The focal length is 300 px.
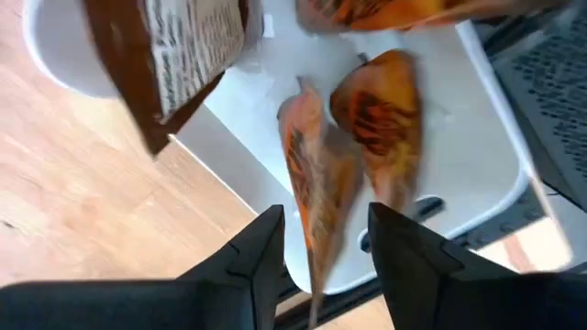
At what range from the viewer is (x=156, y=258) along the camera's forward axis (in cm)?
27.2

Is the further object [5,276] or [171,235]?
[5,276]

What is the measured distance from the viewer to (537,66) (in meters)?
0.16

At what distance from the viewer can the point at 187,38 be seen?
0.09 meters

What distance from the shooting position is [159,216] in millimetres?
248

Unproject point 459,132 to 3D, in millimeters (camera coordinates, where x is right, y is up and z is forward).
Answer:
(96, 20, 171)

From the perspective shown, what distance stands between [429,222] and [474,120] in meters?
0.06

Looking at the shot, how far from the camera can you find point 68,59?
0.385 feet

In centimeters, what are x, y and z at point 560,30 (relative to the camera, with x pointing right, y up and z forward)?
(13.3, 6.8, 14.7)

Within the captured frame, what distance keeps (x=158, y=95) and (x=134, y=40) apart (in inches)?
0.59

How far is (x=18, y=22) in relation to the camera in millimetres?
173

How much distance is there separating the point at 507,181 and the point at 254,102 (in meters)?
0.15

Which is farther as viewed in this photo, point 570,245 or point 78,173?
point 570,245

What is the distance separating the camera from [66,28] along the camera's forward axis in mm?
115

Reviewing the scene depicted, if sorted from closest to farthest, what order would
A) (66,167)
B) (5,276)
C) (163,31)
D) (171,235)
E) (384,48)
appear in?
(163,31)
(384,48)
(66,167)
(171,235)
(5,276)

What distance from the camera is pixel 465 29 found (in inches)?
4.19

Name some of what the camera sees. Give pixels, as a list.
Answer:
- orange packets [381,119]

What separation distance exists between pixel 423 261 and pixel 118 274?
303 mm
